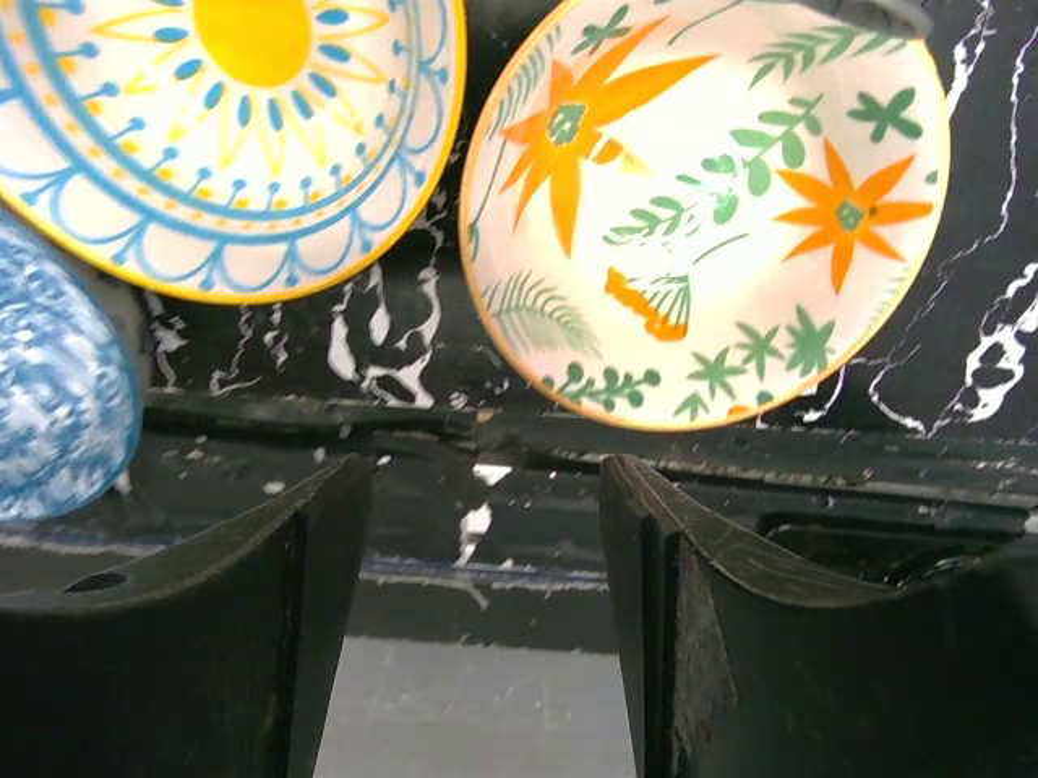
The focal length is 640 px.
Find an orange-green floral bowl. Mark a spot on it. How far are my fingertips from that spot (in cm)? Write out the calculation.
Where the fingertips would meet: pixel (485, 466), depth: about 14.9 cm
Orange-green floral bowl: pixel (704, 185), depth: about 19.8 cm
Ahead = object depth - fingertip depth = 19.8 - 14.9 = 4.9 cm
Right of the fingertips: about 6.6 cm
Down from the fingertips: about -8.2 cm
Straight-line distance = sqrt(ahead^2 + right^2 + down^2) = sqrt(4.9^2 + 6.6^2 + (-8.2)^2) = 11.6 cm
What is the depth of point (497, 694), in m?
0.358
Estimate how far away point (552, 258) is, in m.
0.197
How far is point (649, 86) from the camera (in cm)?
18.3
